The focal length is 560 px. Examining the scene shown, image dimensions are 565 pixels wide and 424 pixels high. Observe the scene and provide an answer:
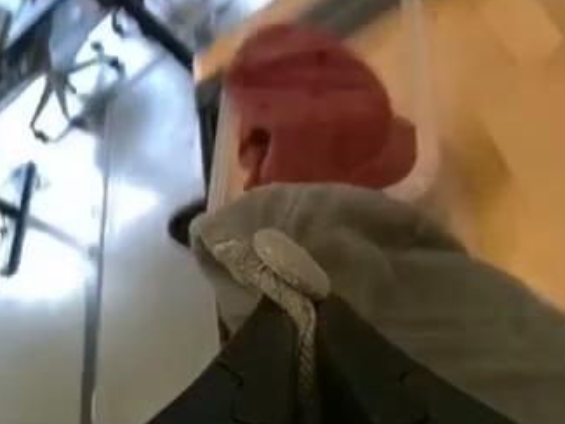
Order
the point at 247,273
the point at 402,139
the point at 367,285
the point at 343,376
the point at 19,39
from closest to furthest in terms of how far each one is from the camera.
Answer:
the point at 343,376, the point at 247,273, the point at 367,285, the point at 402,139, the point at 19,39

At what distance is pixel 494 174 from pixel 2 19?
1879mm

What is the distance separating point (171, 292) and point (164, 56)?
4.529ft

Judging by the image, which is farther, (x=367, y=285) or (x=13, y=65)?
(x=13, y=65)

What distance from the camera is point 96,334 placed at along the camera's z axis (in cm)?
209.1

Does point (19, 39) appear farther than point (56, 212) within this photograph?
No

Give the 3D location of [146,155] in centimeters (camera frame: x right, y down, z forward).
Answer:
(-60.7, -25.1, 248.0)

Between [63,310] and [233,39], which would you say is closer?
[233,39]

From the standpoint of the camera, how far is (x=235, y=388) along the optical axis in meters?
0.065

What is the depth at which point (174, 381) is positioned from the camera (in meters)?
1.754

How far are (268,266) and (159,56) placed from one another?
9.607 ft

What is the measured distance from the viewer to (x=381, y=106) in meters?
0.439

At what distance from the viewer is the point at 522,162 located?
483mm

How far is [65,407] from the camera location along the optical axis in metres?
1.999

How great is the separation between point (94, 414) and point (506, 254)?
1.787 m

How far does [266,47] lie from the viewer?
1.535 ft

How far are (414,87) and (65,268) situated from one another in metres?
2.318

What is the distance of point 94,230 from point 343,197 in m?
2.469

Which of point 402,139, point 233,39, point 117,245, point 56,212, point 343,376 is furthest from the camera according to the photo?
point 56,212

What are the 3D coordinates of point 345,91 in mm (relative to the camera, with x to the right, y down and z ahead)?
(47, -93, 438)

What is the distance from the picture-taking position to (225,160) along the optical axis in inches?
18.58

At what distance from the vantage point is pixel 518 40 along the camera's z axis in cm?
54.2

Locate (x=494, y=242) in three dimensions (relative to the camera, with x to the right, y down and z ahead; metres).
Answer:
(0.171, 0.025, 0.465)
